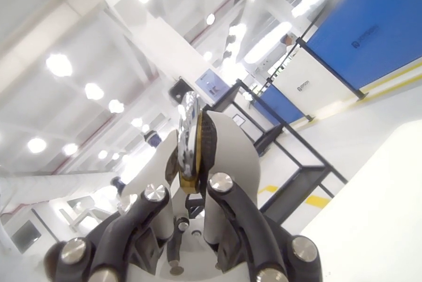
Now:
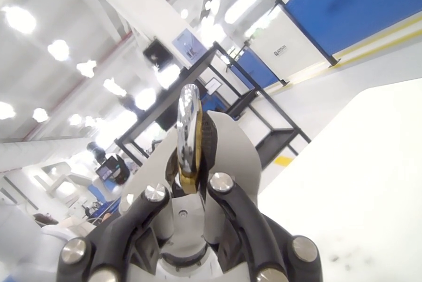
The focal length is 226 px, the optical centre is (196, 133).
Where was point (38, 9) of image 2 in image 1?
[76, 54]
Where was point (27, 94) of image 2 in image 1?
[60, 131]
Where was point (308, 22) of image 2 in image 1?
[331, 58]
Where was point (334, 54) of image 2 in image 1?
[361, 88]
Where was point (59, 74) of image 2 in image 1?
[91, 112]
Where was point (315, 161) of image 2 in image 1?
[352, 202]
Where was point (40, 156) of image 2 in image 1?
[67, 190]
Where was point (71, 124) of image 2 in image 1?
[98, 159]
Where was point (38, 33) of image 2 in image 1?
[74, 75]
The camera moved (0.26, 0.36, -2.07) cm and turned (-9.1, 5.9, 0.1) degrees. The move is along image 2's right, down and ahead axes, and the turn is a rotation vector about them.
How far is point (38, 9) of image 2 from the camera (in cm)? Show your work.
Same point in image 1: (76, 54)
Lens distortion: too large to triangulate
Depth ≈ 322.7 cm
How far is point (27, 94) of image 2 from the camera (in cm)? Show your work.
Same point in image 1: (60, 131)
Lens distortion: too large to triangulate
Depth ≈ 422.7 cm
